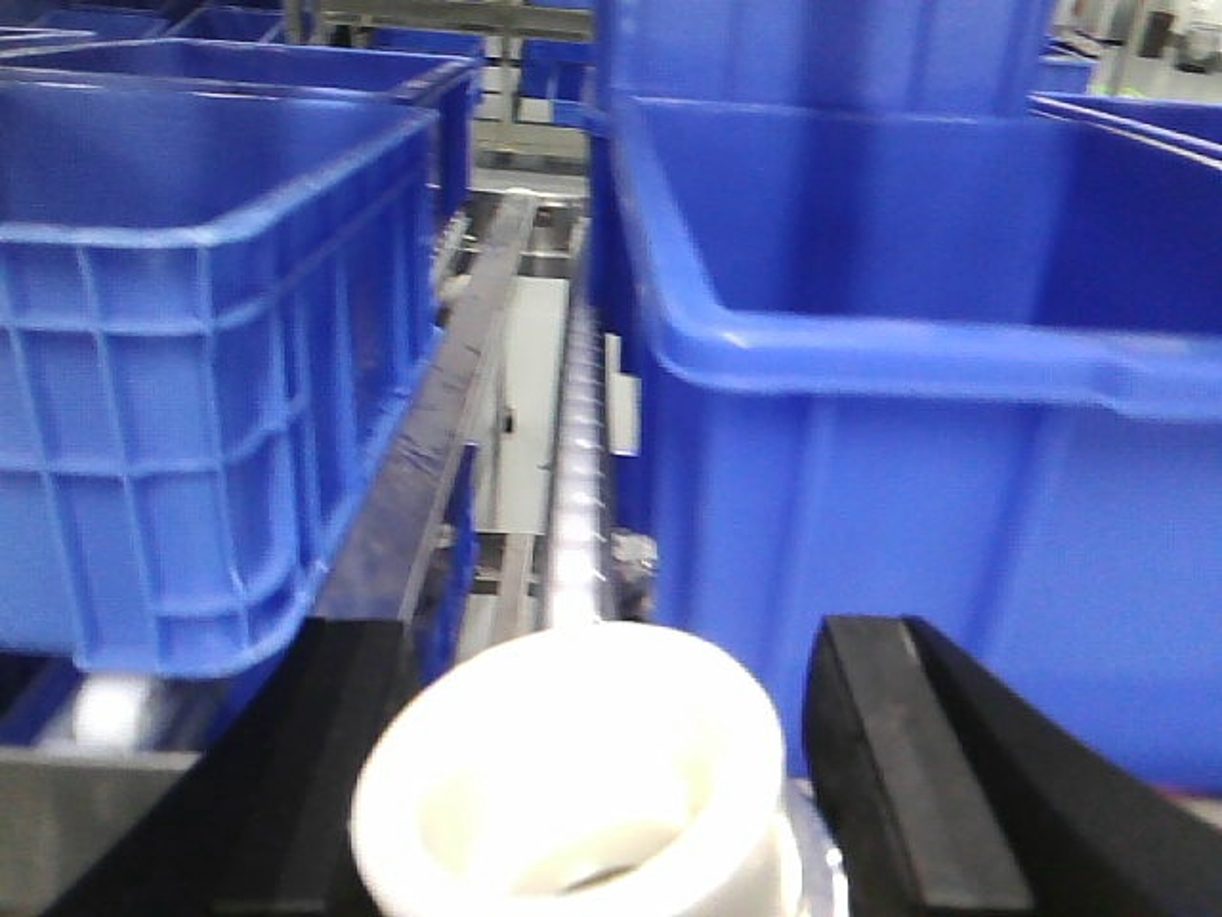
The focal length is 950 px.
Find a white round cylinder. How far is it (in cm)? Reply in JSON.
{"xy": [592, 772], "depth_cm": 10.8}
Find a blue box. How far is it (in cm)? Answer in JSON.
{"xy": [218, 333], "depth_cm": 31.3}
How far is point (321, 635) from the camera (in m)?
0.107
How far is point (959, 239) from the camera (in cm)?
71.1
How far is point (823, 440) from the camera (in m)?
0.281
